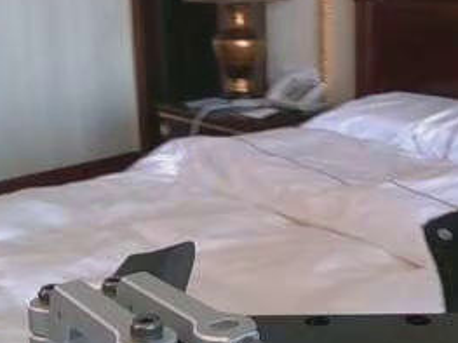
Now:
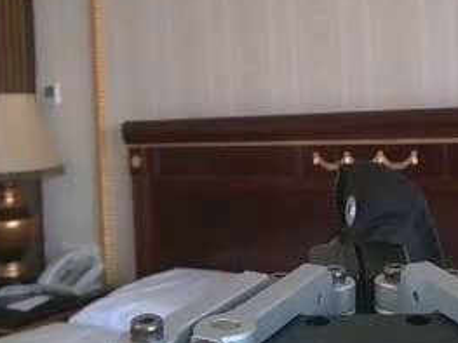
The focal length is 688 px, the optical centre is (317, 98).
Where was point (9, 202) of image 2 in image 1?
[239, 23]
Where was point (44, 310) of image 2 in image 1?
[274, 120]
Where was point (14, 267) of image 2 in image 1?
[243, 83]
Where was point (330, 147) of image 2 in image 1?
out of view
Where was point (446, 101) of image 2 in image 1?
out of view
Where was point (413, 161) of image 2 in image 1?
out of view
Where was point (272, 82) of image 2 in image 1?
out of view
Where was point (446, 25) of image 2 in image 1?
out of view
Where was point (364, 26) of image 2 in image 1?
out of view
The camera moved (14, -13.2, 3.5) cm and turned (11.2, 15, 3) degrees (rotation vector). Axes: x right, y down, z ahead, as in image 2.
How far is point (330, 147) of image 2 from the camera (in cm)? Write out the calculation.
Same point in image 1: out of view, so can't triangulate
Estimated depth: about 213.3 cm
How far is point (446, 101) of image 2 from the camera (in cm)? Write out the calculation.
Same point in image 1: out of view, so can't triangulate
Estimated depth: about 200.2 cm
